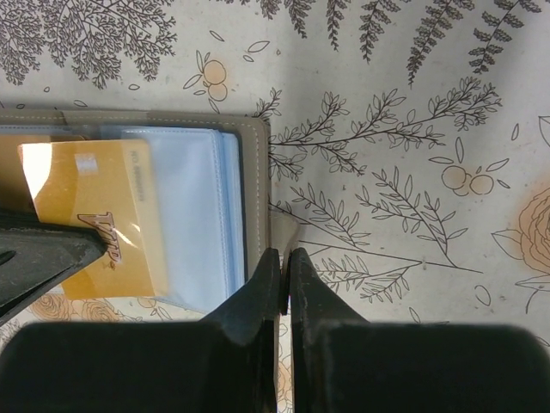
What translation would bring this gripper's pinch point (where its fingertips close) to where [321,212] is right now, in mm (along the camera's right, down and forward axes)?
(16, -18, 14)

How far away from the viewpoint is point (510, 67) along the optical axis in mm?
123

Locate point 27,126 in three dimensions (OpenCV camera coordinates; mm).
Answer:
(-124, -40, 189)

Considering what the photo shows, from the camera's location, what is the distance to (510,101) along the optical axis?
0.414 ft

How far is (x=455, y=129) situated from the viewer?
135 mm

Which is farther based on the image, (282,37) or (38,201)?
(38,201)

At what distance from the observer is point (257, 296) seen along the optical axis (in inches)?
3.65

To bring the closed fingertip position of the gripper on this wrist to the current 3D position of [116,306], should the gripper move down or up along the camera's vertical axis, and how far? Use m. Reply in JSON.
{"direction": "down", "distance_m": 0.041}

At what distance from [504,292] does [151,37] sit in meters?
0.18

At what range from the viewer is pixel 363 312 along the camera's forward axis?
0.17 m

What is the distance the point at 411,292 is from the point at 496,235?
4.3 centimetres

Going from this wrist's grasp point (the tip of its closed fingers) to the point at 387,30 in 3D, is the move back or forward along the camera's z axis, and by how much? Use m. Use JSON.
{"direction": "back", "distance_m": 0.019}

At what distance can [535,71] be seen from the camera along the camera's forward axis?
0.397 feet

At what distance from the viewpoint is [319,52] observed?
5.52 inches

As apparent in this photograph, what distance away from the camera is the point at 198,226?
0.17 m

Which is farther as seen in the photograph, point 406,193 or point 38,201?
point 38,201

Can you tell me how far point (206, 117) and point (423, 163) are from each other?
0.303ft

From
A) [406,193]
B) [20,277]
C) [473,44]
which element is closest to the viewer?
[473,44]

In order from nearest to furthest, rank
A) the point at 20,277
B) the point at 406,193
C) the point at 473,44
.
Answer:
the point at 473,44, the point at 406,193, the point at 20,277

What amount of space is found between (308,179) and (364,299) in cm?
6.3

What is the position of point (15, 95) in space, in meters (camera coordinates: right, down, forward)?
(-0.132, -0.056, 0.192)

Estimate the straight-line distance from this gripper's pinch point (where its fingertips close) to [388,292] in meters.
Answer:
0.05

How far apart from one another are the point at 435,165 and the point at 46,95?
18.4 centimetres

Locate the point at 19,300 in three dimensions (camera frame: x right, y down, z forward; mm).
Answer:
(-120, 44, 177)

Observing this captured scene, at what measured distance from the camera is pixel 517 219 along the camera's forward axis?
0.456 feet

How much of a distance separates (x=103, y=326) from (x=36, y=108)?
0.20 meters

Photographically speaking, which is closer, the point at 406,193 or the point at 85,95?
the point at 406,193
